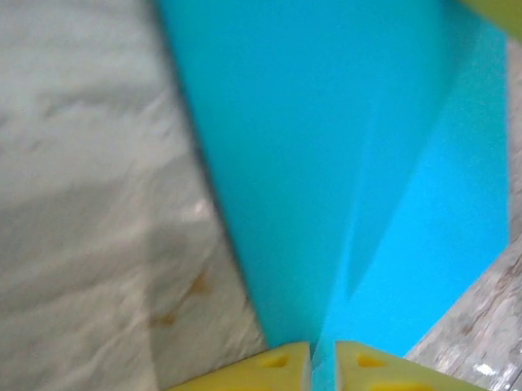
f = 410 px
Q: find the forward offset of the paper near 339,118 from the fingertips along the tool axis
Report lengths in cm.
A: 1.1 centimeters
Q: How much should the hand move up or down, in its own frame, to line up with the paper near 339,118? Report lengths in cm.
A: up by 5.4 centimeters
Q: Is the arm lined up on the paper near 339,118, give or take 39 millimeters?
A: no
